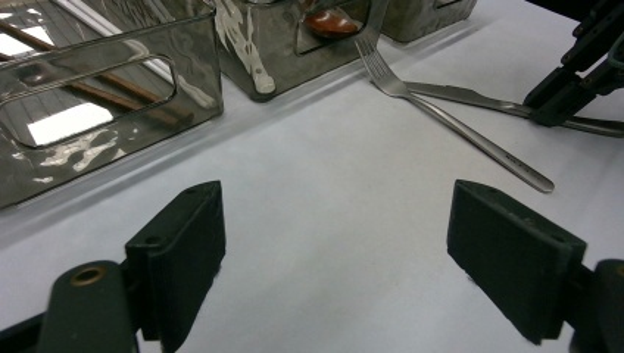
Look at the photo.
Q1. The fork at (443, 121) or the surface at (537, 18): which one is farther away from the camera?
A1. The surface at (537, 18)

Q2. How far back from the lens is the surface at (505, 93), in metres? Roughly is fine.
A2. 0.30 metres

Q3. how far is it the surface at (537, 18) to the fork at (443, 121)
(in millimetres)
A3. 303 millimetres

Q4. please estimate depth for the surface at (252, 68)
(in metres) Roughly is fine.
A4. 0.23 metres

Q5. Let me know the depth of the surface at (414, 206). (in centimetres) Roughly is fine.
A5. 21 centimetres

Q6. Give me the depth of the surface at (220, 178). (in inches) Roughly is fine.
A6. 8 inches

